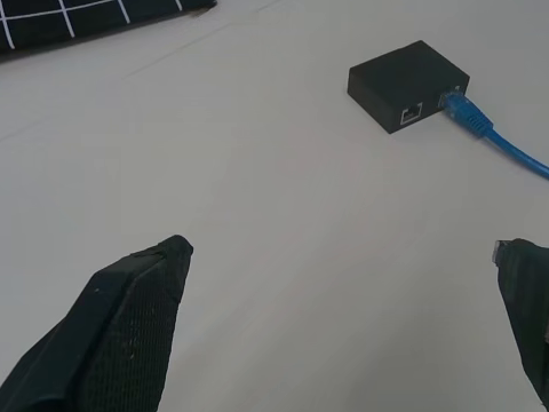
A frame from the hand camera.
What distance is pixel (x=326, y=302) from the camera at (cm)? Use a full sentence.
Pixel (x=326, y=302) has a depth from the camera of 19.1 cm.

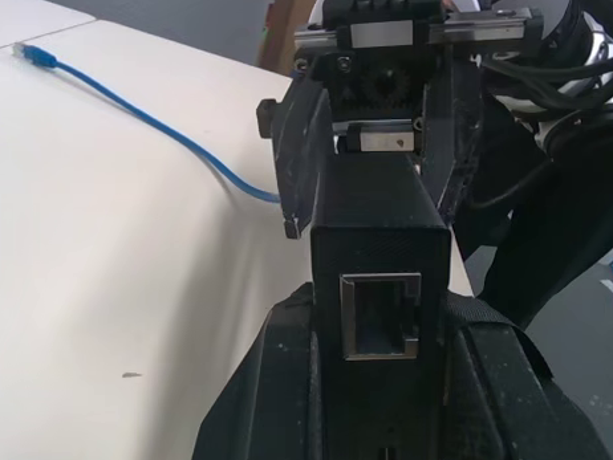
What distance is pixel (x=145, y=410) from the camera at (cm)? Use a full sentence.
Pixel (x=145, y=410) has a depth from the camera of 18.8 cm.

